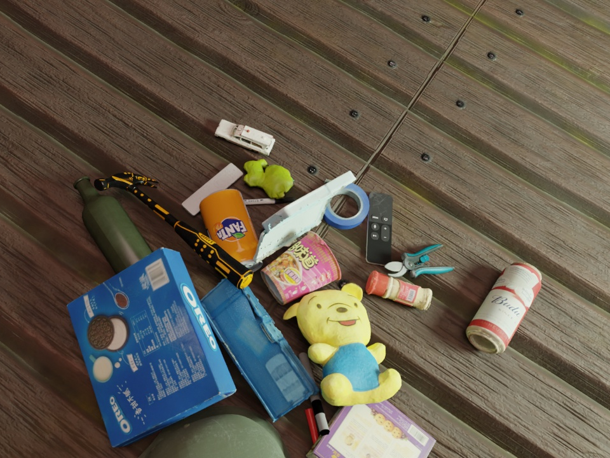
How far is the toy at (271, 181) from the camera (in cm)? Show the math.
Edges: (244, 164), (290, 190)
True size across the line of sight: about 9.8 cm
Apparent size = sqrt((290 - 244)^2 + (190 - 164)^2) = 53 px
Focal length: about 580 px
Depth = focal length * true size / apparent size = 580 * 9.8 / 53 = 107.2 cm
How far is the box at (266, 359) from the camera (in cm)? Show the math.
Edges: (216, 285), (297, 406)
True size across the line of sight: about 22.6 cm
Apparent size = sqrt((297 - 216)^2 + (406 - 285)^2) = 146 px
Depth = focal length * true size / apparent size = 580 * 22.6 / 146 = 89.8 cm
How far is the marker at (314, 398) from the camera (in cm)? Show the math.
Edges: (303, 352), (324, 435)
True size across the line of sight: about 13.3 cm
Apparent size = sqrt((324 - 303)^2 + (435 - 352)^2) = 86 px
Depth = focal length * true size / apparent size = 580 * 13.3 / 86 = 89.7 cm
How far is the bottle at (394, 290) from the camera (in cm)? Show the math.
Edges: (366, 281), (431, 300)
True size across the line of sight: about 11.7 cm
Apparent size = sqrt((431 - 366)^2 + (300 - 281)^2) = 68 px
Depth = focal length * true size / apparent size = 580 * 11.7 / 68 = 99.8 cm
